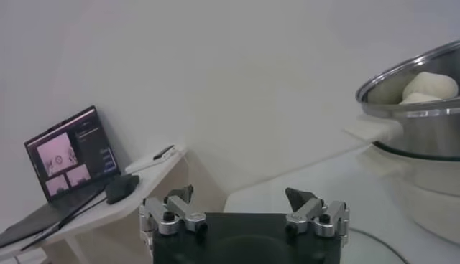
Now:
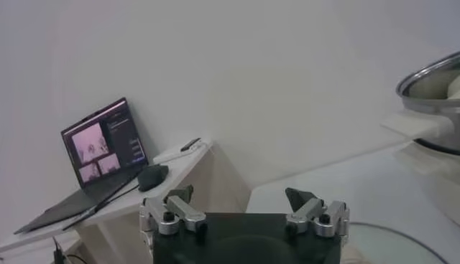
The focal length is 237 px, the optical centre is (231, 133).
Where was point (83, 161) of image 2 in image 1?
[49, 173]
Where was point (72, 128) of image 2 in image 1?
[37, 138]
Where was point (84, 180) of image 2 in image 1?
[51, 193]
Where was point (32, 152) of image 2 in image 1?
out of view
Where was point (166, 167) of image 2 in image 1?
[137, 177]
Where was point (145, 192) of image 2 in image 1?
[113, 205]
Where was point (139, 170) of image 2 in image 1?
[110, 181]
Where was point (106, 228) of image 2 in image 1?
[76, 242]
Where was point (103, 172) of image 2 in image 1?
[73, 184]
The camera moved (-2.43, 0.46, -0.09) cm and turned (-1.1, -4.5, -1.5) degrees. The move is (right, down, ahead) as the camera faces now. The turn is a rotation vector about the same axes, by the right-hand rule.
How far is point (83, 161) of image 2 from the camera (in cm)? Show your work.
In image 1: (49, 173)
Lens distortion: small
With the camera's turn undone = (49, 173) rotated by (1.1, 4.5, 1.5) degrees = (77, 162)
Parallax in x = 77 − 83 = -6 px, too small to triangulate
Depth ≈ 91.2 cm
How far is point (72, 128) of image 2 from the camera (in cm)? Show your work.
In image 1: (37, 138)
Lens distortion: small
With the camera's turn undone = (37, 138) rotated by (1.1, 4.5, 1.5) degrees = (66, 129)
Parallax in x = 66 − 72 = -6 px, too small to triangulate
Depth ≈ 90.8 cm
